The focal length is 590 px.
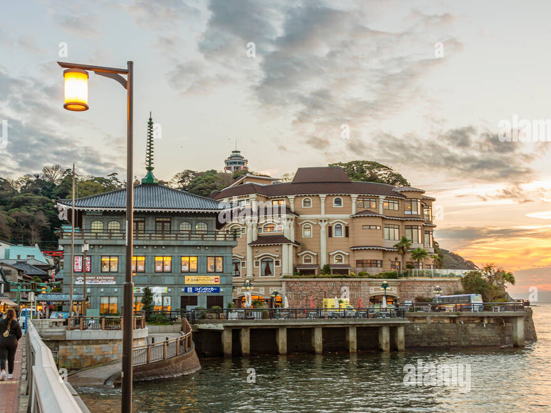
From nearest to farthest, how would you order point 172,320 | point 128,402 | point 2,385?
point 128,402
point 2,385
point 172,320

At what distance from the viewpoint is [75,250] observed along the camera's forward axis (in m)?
57.9

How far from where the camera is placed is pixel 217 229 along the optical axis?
63.6 m

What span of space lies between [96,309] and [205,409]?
35.0 metres

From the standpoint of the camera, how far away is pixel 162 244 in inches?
2328

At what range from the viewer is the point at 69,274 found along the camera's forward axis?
56.9 metres

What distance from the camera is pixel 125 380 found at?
9.98 m

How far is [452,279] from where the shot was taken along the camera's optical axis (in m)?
80.4

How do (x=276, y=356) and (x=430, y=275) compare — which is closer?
(x=276, y=356)

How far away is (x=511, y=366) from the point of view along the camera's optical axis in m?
42.6

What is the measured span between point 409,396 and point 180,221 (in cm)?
3663

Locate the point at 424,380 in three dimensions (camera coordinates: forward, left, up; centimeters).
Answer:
(3476, -876, -1022)

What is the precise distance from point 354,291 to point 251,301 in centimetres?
1747

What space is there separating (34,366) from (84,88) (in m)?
4.26

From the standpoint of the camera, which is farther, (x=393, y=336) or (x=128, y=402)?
(x=393, y=336)

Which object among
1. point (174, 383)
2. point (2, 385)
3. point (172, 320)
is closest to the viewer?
point (2, 385)

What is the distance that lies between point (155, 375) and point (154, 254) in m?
28.2

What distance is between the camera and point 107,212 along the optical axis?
2316 inches

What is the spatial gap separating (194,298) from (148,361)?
27575 millimetres

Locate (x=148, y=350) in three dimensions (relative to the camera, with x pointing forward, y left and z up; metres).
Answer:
(32.23, 7.01, -7.94)

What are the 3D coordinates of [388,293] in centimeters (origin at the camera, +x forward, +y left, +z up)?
(7704, -1466, -1132)

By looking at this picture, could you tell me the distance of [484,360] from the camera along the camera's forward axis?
1837 inches
